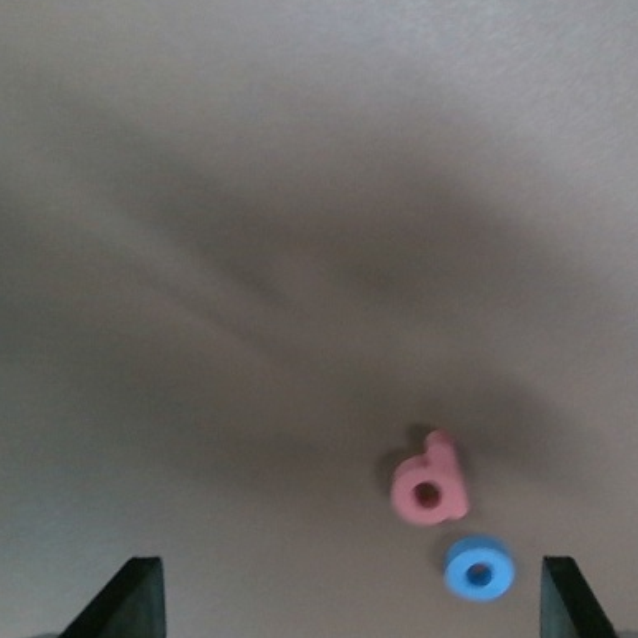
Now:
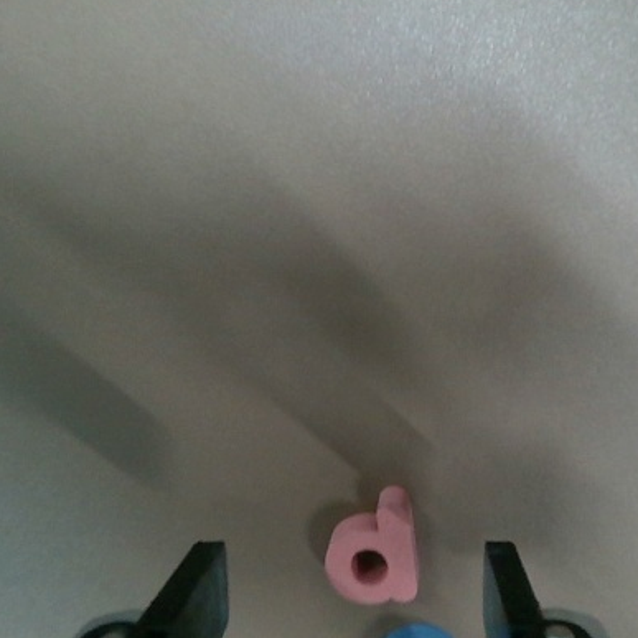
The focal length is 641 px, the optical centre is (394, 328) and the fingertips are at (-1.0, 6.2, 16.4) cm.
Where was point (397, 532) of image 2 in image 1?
[444, 466]
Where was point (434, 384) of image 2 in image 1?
[454, 341]
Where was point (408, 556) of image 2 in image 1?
[456, 484]
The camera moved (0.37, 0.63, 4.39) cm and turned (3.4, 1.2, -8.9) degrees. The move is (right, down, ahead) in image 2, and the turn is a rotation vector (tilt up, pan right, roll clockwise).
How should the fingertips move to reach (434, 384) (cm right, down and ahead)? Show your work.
Same point in image 1: (454, 341)
Lens distortion: small
Without the rotation = (454, 341) rotated by (-3.4, -1.2, 8.9) degrees = (435, 387)
Disparity in y = 387 − 384 = 3 px, too small to triangulate
Estimated depth ≈ 16.5 cm
Right of the camera = (x − centre x) × depth / focal length = (434 − 394) × 16.5 / 641 = 1.0 cm
Down from the camera = (y − centre y) × depth / focal length = (384 − 328) × 16.5 / 641 = 1.4 cm
Offset = (right, down, depth) − fingertips = (1.0, 1.4, 16.5) − (-1.0, 6.2, 16.4) = (2.0, -4.8, 0.1) cm
If I closed now, would that point be between the fingertips? no
